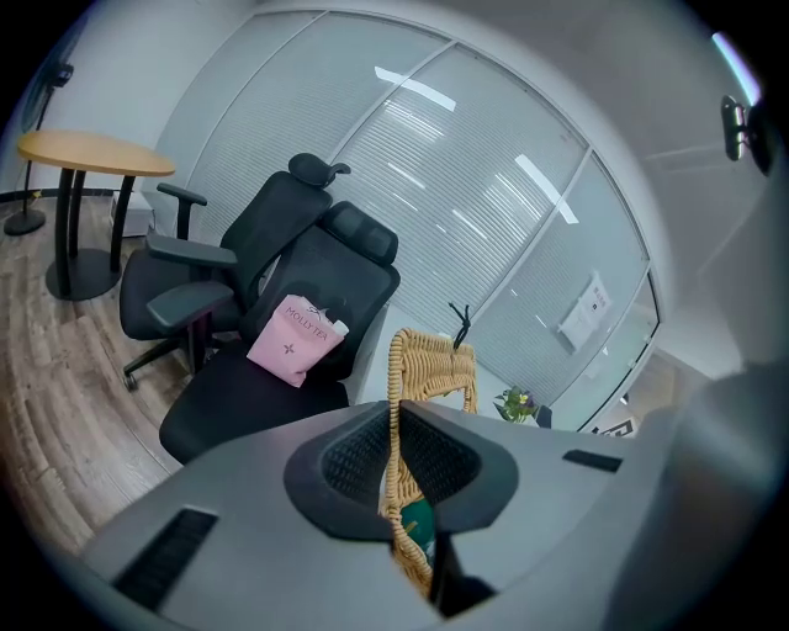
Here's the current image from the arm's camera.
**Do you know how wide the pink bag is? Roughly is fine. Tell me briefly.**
Something like 205 mm.

